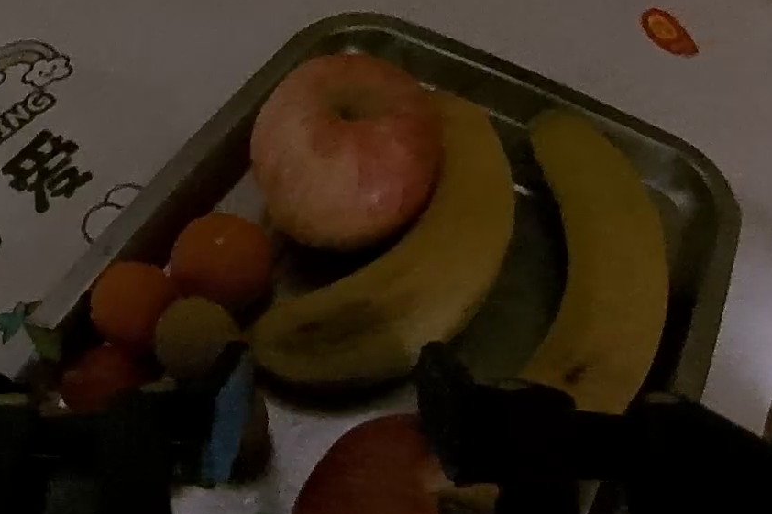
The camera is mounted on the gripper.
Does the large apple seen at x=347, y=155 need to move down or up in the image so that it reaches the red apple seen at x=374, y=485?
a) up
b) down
b
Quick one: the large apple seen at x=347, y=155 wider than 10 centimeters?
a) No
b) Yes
a
